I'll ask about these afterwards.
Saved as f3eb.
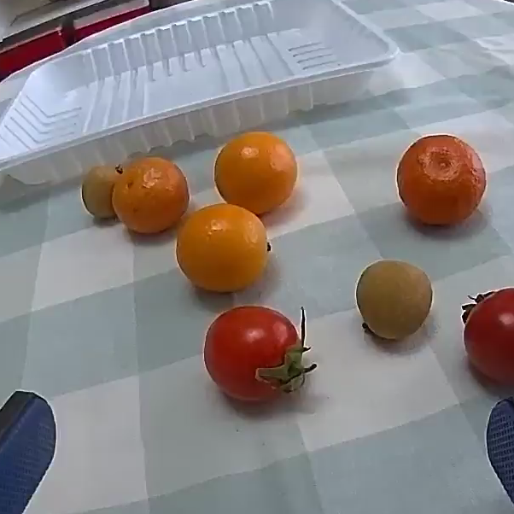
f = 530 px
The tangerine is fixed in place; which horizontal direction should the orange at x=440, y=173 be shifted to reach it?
left

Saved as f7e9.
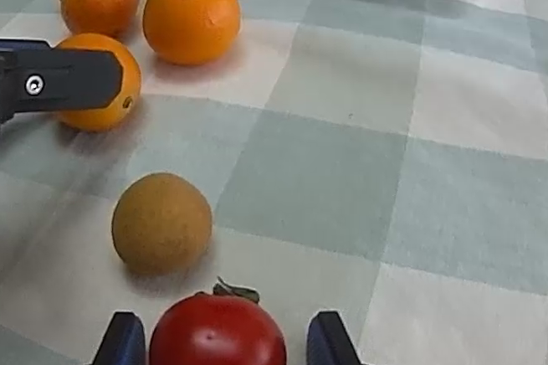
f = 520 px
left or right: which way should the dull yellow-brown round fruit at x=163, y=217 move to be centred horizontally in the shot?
right

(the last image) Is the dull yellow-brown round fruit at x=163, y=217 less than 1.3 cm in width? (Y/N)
N

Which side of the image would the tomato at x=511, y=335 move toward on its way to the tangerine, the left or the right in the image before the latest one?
left

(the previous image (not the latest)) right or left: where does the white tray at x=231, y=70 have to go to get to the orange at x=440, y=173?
right

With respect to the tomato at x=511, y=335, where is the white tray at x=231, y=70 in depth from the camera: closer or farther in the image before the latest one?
farther

